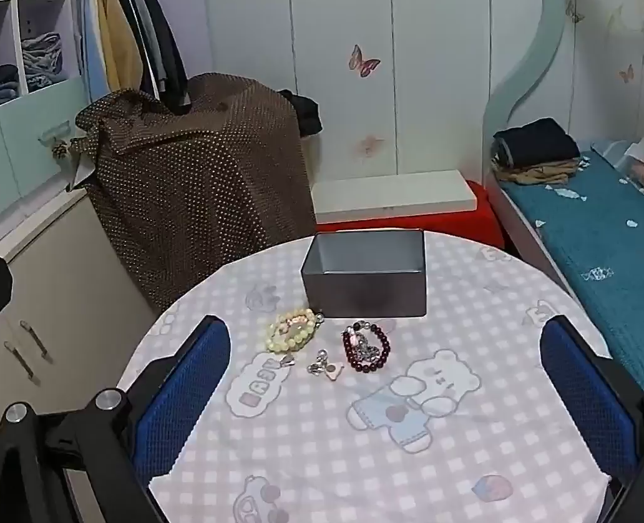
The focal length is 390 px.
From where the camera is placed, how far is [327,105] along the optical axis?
147.1cm

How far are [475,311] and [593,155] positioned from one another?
1.469 meters

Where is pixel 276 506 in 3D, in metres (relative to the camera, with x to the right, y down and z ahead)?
(-0.047, 0.211, 0.282)

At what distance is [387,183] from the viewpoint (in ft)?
5.034

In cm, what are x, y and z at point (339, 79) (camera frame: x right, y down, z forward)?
(5.5, -71.5, 140.4)

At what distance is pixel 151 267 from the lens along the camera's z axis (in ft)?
3.527

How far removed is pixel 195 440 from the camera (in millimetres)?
347

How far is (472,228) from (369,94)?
670 millimetres

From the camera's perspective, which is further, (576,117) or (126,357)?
(576,117)

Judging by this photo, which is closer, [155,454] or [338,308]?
[155,454]

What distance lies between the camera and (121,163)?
88.5cm

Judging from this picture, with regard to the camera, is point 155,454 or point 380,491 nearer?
point 155,454

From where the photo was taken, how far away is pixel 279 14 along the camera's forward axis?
4.174 ft

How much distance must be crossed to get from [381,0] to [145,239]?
46.54 inches

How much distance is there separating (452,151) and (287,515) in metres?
1.533

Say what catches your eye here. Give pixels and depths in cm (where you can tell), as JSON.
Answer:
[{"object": "tin box", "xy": [364, 283], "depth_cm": 43.4}, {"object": "dark bracelet", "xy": [365, 346]}, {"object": "pale bracelet", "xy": [291, 331]}]

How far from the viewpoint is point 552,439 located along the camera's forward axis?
27.4cm

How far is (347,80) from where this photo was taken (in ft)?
4.604
